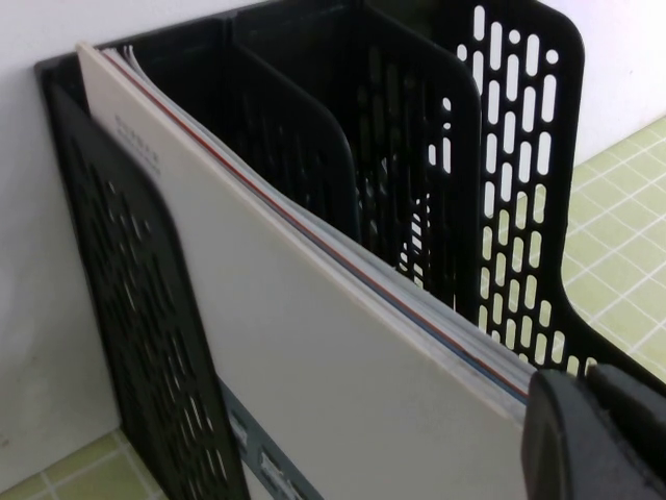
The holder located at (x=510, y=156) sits 39 centimetres from the camera.
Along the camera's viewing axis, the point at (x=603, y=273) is 64 centimetres out.
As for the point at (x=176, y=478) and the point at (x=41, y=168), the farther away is the point at (x=176, y=478).
